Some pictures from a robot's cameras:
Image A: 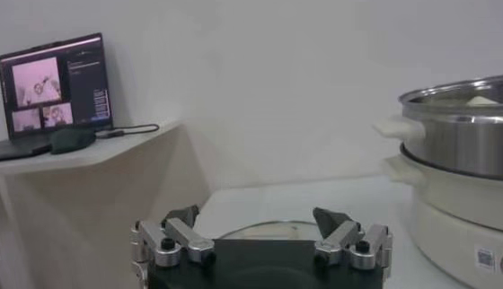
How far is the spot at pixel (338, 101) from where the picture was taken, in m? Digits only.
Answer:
0.704
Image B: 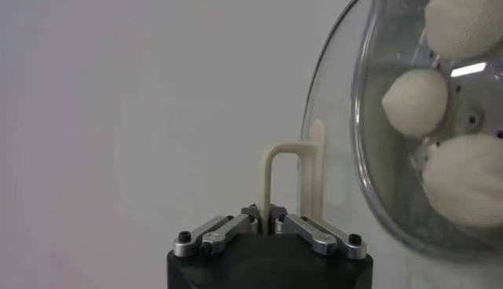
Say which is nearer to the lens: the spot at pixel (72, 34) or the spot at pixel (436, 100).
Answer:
spot at pixel (436, 100)
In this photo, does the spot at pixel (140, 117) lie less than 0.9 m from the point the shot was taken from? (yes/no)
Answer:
yes
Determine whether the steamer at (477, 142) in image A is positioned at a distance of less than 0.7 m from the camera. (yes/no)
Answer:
yes
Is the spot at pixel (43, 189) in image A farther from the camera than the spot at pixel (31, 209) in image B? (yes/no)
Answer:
yes
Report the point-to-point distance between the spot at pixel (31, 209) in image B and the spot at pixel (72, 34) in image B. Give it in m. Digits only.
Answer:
0.390
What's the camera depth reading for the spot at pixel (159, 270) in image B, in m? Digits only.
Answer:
0.544
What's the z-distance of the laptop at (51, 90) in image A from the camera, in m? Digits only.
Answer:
0.809
